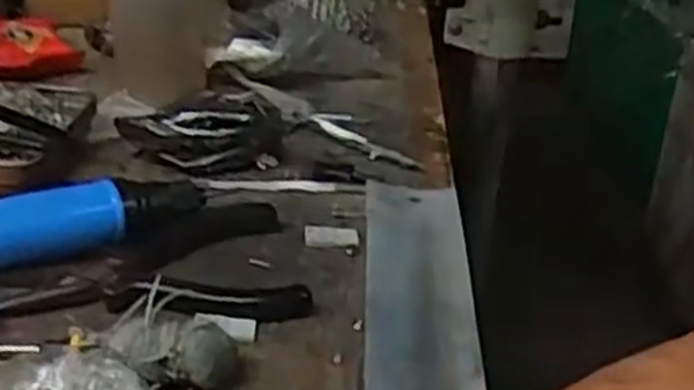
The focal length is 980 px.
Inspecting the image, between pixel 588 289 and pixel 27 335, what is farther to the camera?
pixel 588 289

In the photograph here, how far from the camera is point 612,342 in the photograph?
1.737 metres

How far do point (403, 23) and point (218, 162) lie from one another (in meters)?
0.339

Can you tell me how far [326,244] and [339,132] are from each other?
0.459 ft

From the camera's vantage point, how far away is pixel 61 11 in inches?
33.54

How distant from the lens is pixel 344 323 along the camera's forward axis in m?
0.468

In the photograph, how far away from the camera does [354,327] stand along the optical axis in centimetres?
46.6

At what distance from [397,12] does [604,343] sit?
3.291 feet

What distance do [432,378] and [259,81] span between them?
0.351m

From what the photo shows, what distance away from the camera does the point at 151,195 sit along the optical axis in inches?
20.76

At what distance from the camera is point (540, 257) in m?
1.771

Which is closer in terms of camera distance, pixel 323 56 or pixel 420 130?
pixel 420 130

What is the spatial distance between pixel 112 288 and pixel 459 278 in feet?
0.568

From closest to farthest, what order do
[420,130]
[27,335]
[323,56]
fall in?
[27,335] < [420,130] < [323,56]

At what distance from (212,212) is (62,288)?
102mm

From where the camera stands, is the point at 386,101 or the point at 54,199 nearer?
the point at 54,199

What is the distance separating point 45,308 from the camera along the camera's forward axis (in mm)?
460

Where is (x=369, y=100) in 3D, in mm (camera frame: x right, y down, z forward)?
(16, -69, 715)

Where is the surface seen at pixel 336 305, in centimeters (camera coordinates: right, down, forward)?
(-0.5, 5.5, 48.4)

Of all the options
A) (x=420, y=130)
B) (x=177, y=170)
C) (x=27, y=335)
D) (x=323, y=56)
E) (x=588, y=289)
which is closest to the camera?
(x=27, y=335)

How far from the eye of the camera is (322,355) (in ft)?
1.449

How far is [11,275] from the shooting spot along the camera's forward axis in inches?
18.54

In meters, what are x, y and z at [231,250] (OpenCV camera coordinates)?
(-0.061, 0.029, 0.513)
